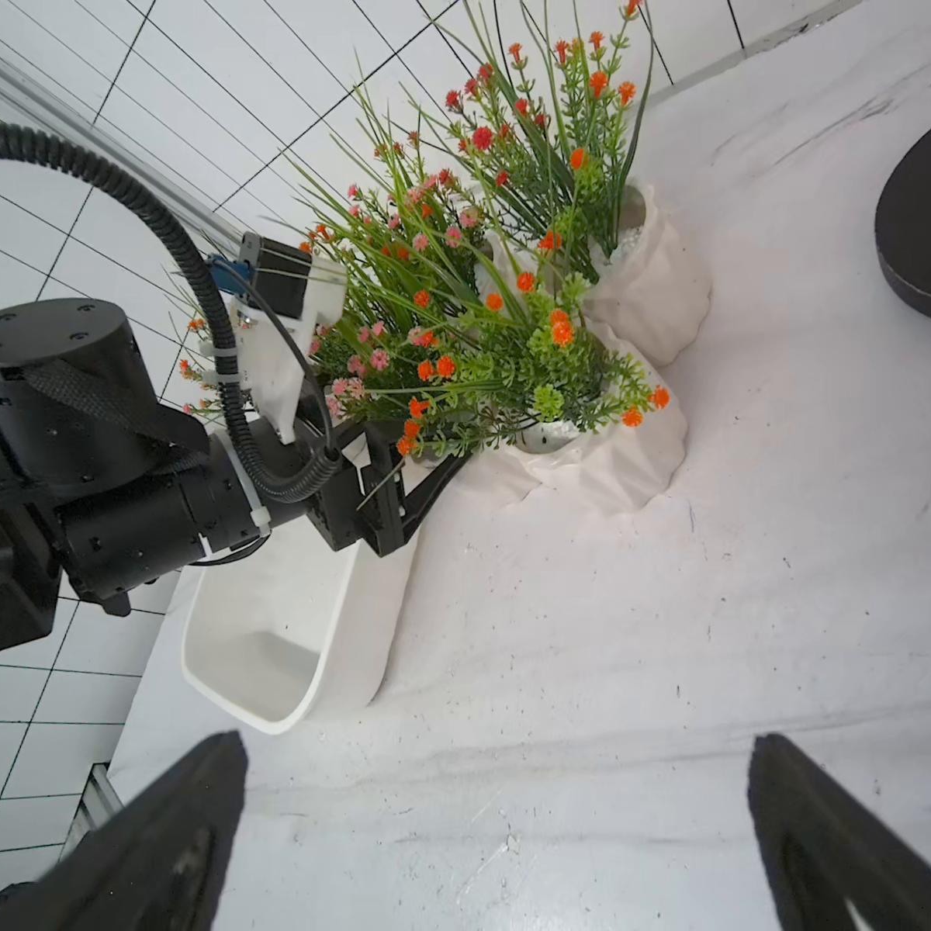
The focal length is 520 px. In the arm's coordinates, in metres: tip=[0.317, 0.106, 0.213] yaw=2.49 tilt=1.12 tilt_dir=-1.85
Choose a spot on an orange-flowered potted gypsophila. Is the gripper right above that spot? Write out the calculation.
Orange-flowered potted gypsophila: pixel (544, 118)
Going straight down, the gripper lands at: (765, 783)
Offset right in the picture ≈ -0.006 m
Offset up in the picture ≈ 0.277 m
Picture right, in the arm's axes = (cos(yaw), sin(yaw)) = (cos(2.49), sin(2.49)) = (-0.795, 0.606)
Picture up, in the arm's axes = (-sin(yaw), cos(yaw)) = (-0.606, -0.795)
Move = offset right · picture right + offset up · picture up = -0.006 · (-0.795, 0.606) + 0.277 · (-0.606, -0.795) = (-0.163, -0.224) m
Target = tip + move = (0.317, 0.106) + (-0.163, -0.224) = (0.154, -0.118) m
Length of the move = √((-0.163)² + (-0.224)²) = 0.277 m
Lined up (within 0.02 m)? 0.277 ≥ 0.02, so no
